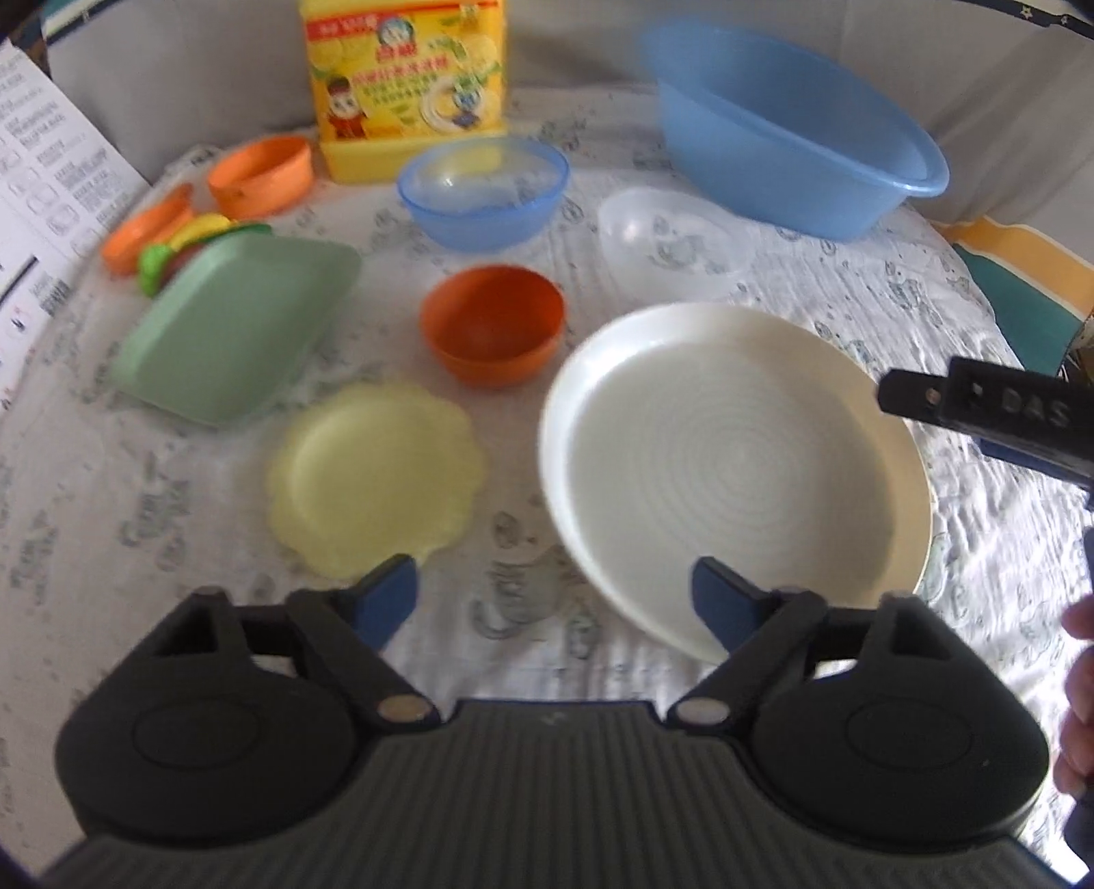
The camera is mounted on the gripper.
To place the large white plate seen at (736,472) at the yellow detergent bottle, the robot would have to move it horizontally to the left in the image.
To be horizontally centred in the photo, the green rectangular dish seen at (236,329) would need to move right.
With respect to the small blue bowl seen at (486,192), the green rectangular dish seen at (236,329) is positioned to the left in the frame.
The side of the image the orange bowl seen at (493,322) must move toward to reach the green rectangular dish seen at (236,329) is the left.
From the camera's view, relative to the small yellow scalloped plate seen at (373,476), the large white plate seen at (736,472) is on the right.
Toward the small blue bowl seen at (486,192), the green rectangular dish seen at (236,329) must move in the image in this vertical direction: up.
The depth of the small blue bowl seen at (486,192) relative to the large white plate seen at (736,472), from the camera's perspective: farther.
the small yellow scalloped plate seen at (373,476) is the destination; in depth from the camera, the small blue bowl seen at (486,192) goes closer
